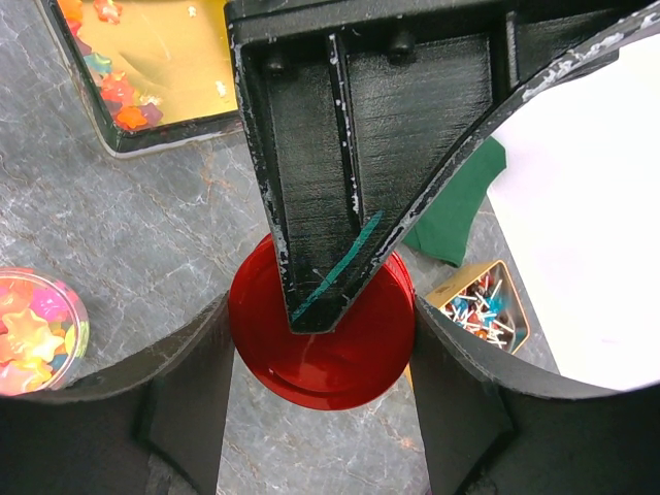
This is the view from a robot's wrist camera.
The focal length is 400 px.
Q1. how much deeper in the frame is the surface at <409, 472> than the surface at <106, 163>
I need it in meters. Format: JSON
A1. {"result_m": 0.126}

Q2. Looking from the camera, how much further away is the surface at <423, 62> than the surface at <123, 452>? I need it in meters. Format: JSON
A2. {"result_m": 0.031}

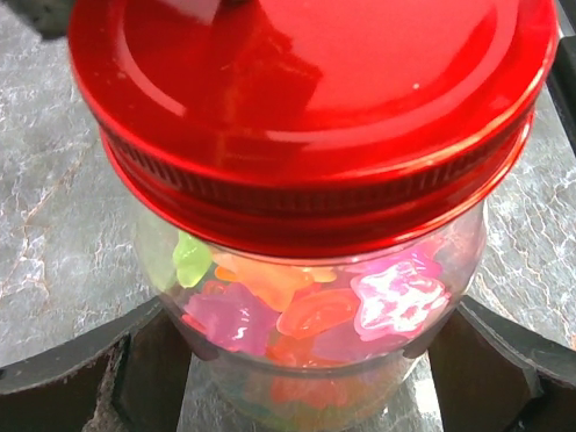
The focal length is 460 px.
Q3. how much deeper in the frame is the surface at <56, 319> than the surface at <268, 346>
I need it in meters. Format: JSON
A3. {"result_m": 0.103}

Q4. Looking from the camera, how much further away is the surface at <48, 110> than the surface at <315, 297>? I need it in meters. Format: JSON
A4. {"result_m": 0.177}

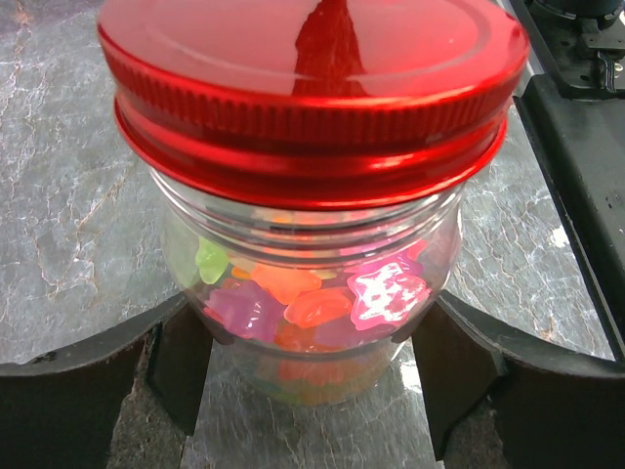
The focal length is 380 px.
Q5. how much deeper in the frame is the surface at <538, 64> than the surface at <82, 387>
I need it in meters. Format: JSON
A5. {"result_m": 0.216}

Q6. Looking from the camera, how much further away is the surface at <599, 307> than the surface at <103, 403>? I need it in meters. Format: JSON
A6. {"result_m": 0.114}

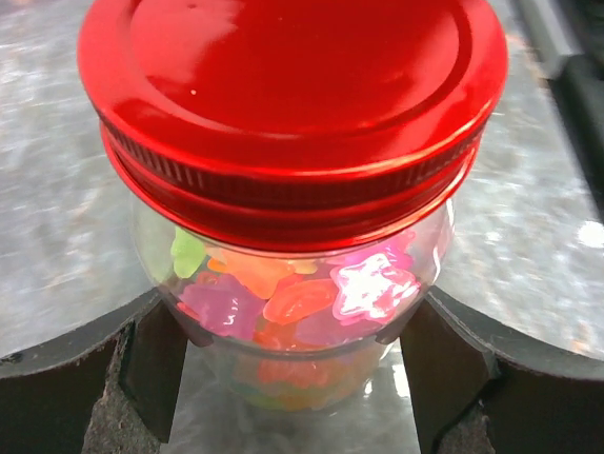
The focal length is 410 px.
Q7. how much deeper in the frame is the surface at <84, 177> than the surface at <462, 273>
I need it in meters. Format: JSON
A7. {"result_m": 0.034}

Q8. Looking from the camera, how much further away is the surface at <46, 143> than the surface at <401, 390>? I need it in meters. Format: JSON
A8. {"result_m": 0.073}

